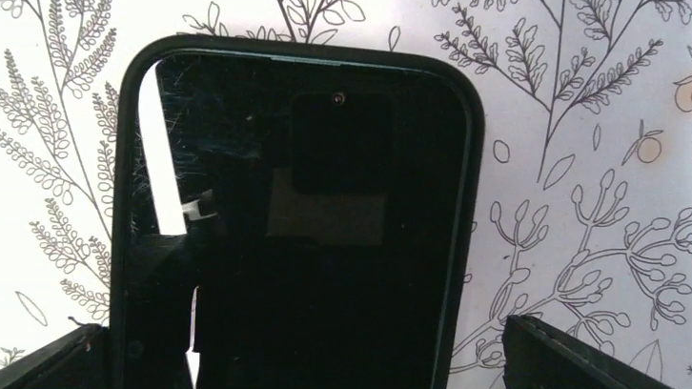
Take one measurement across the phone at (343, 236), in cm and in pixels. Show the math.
True span ~ 8.5 cm
Edges: (113, 227), (468, 242)
Span in the image = sqrt((468 - 113)**2 + (242 - 227)**2) = 355 px
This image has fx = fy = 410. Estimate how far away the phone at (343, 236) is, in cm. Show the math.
Depth = focal length * true span / span in the image = 410 * 8.5 / 355 = 9.8 cm
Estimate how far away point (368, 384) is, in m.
0.106
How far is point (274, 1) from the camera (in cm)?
9.3
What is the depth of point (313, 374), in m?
0.104
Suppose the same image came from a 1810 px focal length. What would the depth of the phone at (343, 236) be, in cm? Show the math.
Depth = focal length * true span / span in the image = 1810 * 8.5 / 355 = 43.3 cm
